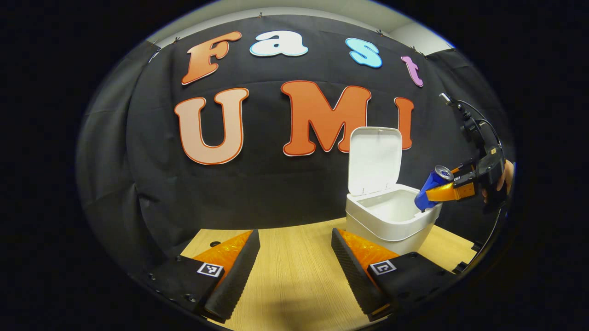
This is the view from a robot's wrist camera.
The z-distance from the camera to the spot at (181, 174) is 18.3 inches.
The segment joining the spot at (366, 235) and the spot at (303, 134) has a length of 16.2 inches.
Going straight from the spot at (205, 86) to the spot at (181, 174) covers 15.5 inches.
For the spot at (338, 109) versus the spot at (366, 235), the deeper object is the spot at (338, 109).
Going straight from the spot at (320, 270) to the spot at (338, 109) covers 25.9 inches.
The spot at (205, 86) sits 15.2 inches from the camera.
